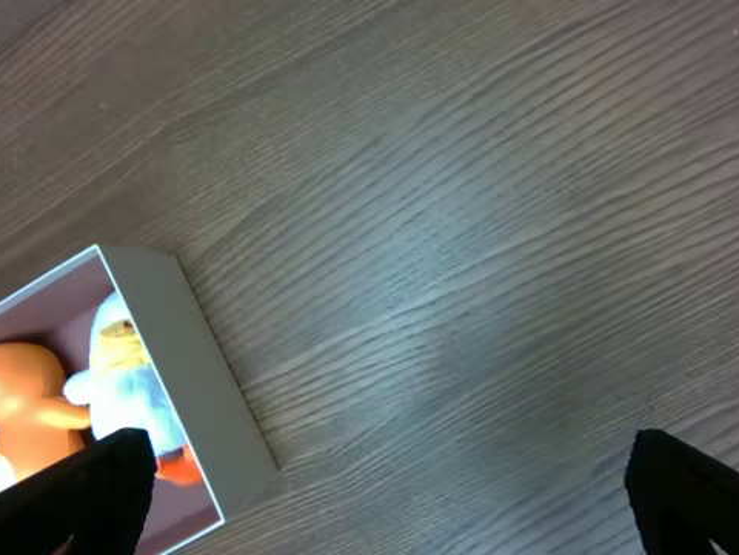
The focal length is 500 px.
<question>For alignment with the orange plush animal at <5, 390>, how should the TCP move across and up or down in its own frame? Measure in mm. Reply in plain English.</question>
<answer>The in-plane displacement from the gripper axis to the orange plush animal at <5, 390> amounts to 275 mm left and 154 mm down.</answer>
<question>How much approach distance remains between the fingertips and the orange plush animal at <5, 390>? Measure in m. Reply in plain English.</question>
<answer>For the fingertips to be even with the orange plush animal at <5, 390>, the arm must advance 0.218 m.</answer>
